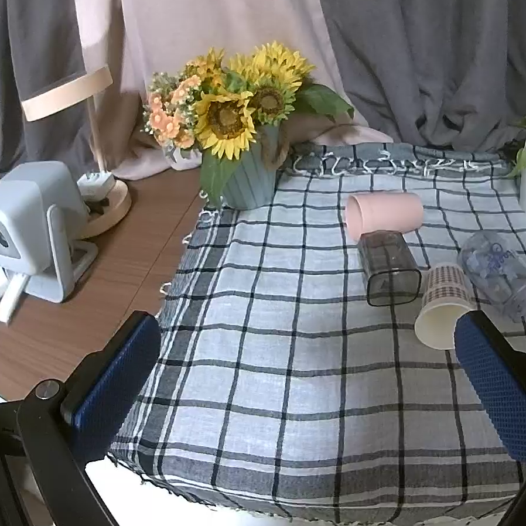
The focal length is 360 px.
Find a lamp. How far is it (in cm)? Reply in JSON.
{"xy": [98, 187], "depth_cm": 63.1}
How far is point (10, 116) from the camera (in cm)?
69.3
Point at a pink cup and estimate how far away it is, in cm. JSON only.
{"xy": [371, 211], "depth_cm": 50.2}
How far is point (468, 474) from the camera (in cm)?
24.6
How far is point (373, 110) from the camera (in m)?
0.730
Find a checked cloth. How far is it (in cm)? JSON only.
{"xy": [286, 396], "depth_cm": 34.2}
